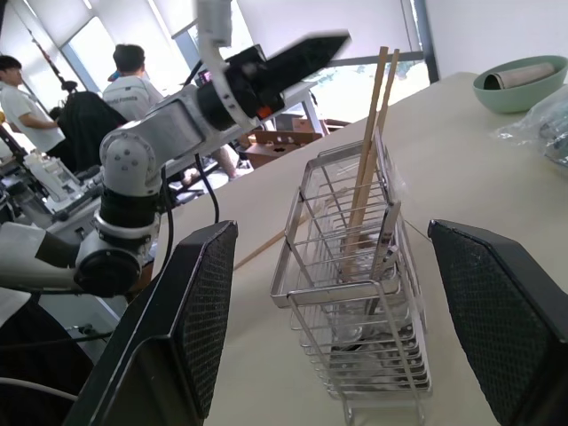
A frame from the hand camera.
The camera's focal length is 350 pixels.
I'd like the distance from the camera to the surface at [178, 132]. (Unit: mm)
About 327 millimetres.

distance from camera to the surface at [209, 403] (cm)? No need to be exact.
About 7 centimetres.

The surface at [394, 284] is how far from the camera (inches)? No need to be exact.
About 8 inches.

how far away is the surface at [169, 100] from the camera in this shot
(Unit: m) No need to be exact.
About 0.33 metres.

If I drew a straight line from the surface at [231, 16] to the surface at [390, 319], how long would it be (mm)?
About 265 millimetres.

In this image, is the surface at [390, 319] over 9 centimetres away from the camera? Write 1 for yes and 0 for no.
1

